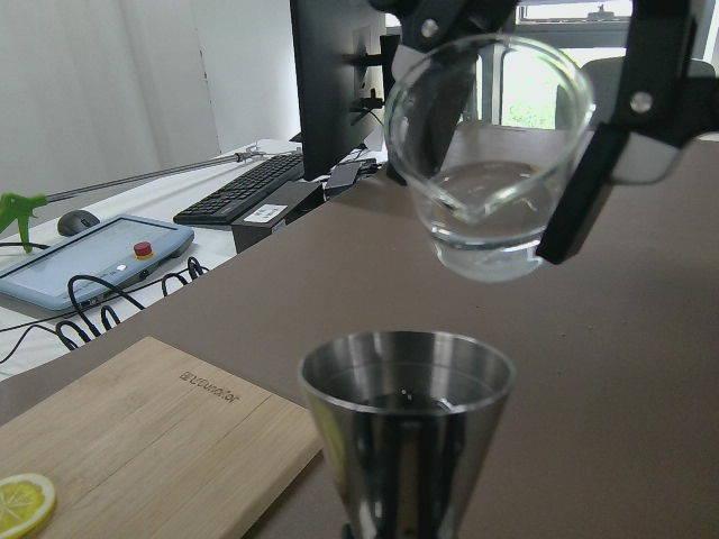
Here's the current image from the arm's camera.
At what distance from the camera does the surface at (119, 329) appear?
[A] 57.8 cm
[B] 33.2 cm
[A] 57.8 cm
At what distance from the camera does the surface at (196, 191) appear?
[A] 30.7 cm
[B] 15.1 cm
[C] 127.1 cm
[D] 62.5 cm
[C] 127.1 cm
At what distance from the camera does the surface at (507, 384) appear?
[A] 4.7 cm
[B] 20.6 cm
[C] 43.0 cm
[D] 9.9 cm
[B] 20.6 cm
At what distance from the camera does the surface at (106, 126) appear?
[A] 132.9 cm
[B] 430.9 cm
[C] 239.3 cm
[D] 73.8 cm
[C] 239.3 cm
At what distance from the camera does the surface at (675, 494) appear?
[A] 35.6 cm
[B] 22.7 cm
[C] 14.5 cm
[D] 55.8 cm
[A] 35.6 cm
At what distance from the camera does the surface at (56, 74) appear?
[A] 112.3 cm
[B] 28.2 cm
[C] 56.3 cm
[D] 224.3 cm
[D] 224.3 cm
